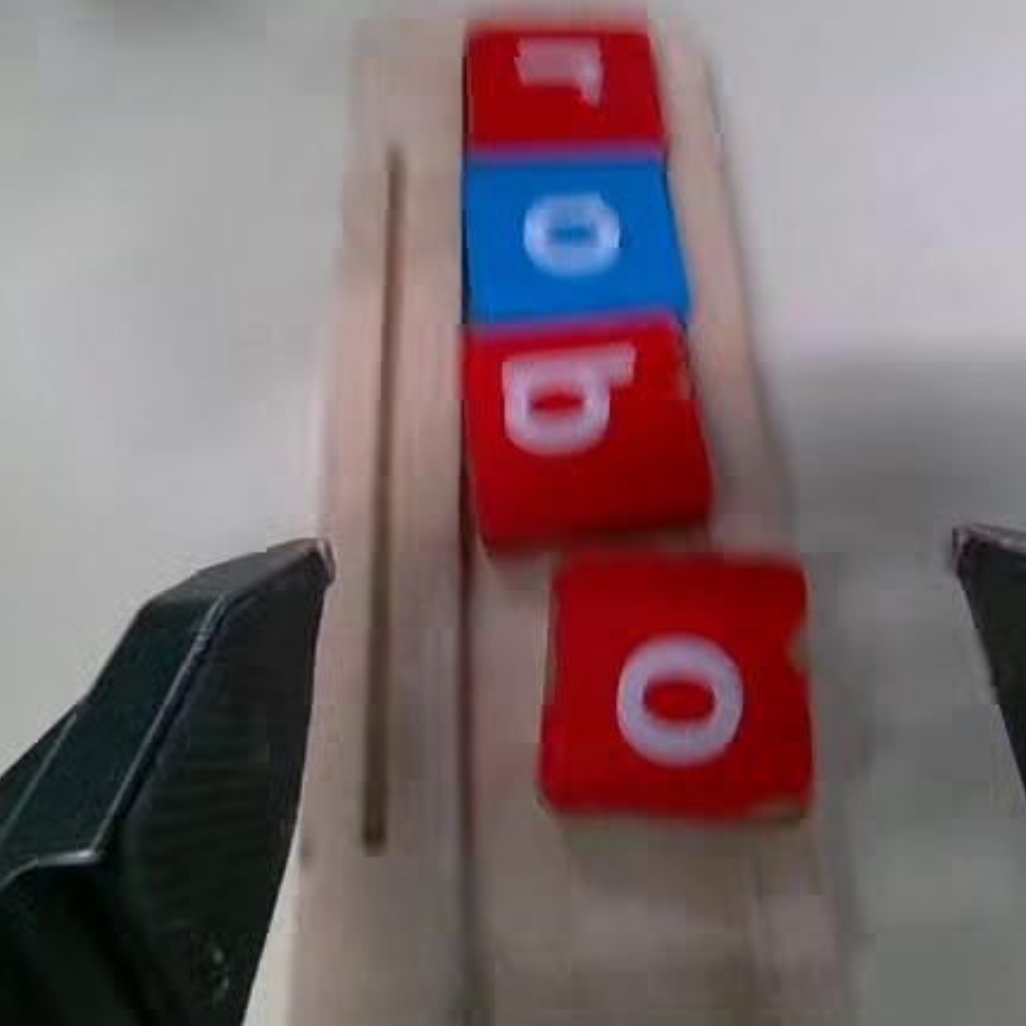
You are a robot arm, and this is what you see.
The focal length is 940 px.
> From the wooden tray seen at x=489, y=941, how far is the blue tile seen at x=567, y=239? (in m) Return JSON.
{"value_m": 0.095}
> What's the range from the camera to the blue tile? (in m) Return JSON.
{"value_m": 0.138}
> Jaw opening for the blue tile? (in m) Return JSON.
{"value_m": 0.031}
> What distance separates the wooden tray from the camera? (in m) Return JSON.
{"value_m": 0.102}
